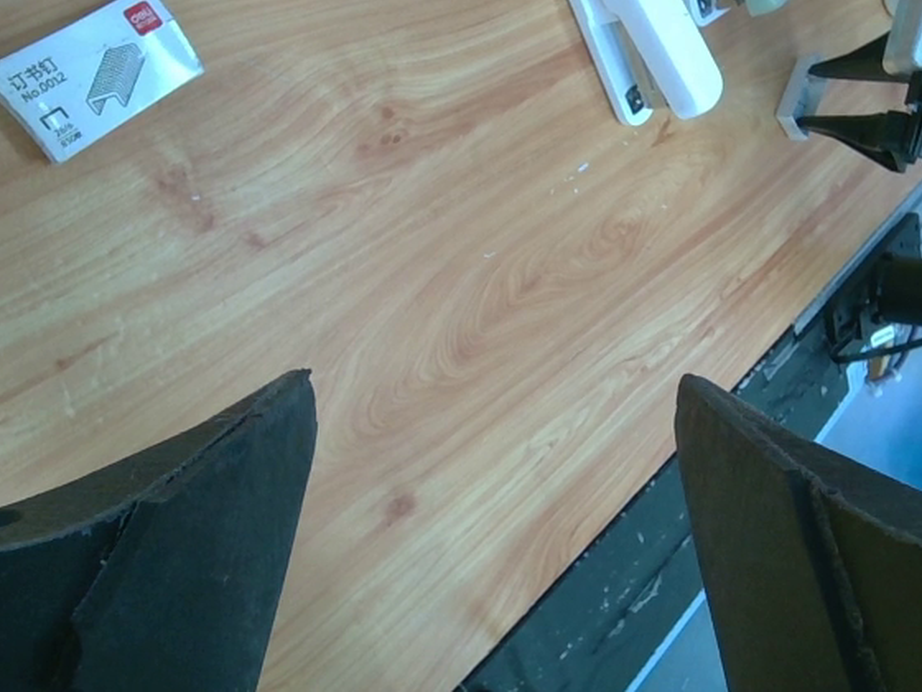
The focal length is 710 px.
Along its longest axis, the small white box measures 5.3 cm.
